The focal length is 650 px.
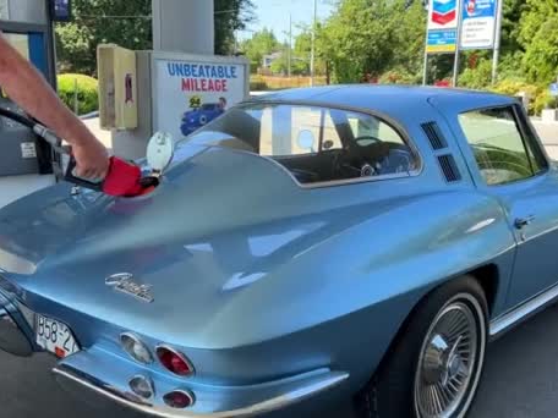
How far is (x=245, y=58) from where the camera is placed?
25.9 feet

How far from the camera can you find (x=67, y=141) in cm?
199

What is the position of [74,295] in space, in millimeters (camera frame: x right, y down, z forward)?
(-675, 284, 2156)

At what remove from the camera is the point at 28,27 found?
446cm

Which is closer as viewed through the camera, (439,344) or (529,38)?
(439,344)

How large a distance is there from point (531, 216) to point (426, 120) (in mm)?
684

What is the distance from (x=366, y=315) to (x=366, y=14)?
115 ft

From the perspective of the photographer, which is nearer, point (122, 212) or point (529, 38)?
point (122, 212)

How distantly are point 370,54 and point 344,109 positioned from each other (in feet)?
109

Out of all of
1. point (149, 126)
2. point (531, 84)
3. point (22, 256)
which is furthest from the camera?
point (531, 84)

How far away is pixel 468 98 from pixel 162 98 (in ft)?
14.9

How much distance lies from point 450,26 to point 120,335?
20.4 meters

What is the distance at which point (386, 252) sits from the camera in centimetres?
226

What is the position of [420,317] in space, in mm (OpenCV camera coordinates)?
(512, 392, 2344)

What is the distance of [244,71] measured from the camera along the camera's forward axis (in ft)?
25.7

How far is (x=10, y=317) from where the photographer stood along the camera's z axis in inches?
95.9

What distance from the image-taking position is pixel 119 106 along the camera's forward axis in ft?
23.3

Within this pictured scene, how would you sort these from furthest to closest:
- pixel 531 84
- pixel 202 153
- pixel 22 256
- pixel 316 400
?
pixel 531 84 → pixel 202 153 → pixel 22 256 → pixel 316 400

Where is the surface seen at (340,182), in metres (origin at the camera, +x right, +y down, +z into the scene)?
(0.25, -0.11, 2.66)

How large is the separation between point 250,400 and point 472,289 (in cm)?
116

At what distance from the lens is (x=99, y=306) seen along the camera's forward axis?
2.07 m

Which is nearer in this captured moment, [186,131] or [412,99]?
[412,99]

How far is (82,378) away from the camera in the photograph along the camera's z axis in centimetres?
200
